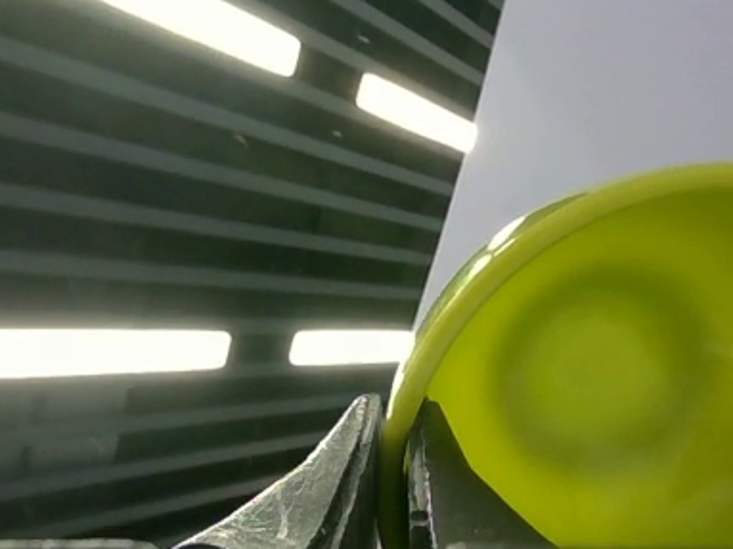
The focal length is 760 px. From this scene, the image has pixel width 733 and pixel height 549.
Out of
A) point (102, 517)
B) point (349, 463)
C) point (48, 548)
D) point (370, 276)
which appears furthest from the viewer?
point (370, 276)

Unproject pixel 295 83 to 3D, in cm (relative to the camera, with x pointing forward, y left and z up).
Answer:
(251.9, 22.6, 62.0)

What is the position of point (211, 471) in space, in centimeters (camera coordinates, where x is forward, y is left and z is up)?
(273.0, 55.8, -71.5)

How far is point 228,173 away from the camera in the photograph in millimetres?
2420

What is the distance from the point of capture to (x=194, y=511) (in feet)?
8.905

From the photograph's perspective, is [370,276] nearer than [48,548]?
No

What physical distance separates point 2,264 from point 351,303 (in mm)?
1392

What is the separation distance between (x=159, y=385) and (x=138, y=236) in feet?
1.603

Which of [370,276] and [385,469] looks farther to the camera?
[370,276]

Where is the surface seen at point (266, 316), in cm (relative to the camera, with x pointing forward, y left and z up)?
(276.9, 35.7, -15.6)

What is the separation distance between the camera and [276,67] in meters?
2.422

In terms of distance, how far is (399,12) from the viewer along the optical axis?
2.774 m

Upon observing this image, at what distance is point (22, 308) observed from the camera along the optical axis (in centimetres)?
208.9

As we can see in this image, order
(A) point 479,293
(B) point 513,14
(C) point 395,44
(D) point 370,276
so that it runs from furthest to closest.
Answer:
(D) point 370,276
(C) point 395,44
(B) point 513,14
(A) point 479,293

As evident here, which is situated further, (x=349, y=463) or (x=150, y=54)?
(x=150, y=54)

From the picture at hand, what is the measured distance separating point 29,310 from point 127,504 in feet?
2.448

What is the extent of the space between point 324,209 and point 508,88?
1948 mm

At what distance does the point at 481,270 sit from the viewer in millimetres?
125

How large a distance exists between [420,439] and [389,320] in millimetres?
3193

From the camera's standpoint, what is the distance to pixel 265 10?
2.359m

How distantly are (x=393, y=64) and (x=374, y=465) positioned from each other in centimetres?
283.5

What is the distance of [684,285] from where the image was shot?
0.168m

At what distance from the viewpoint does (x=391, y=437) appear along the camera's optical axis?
0.124 metres
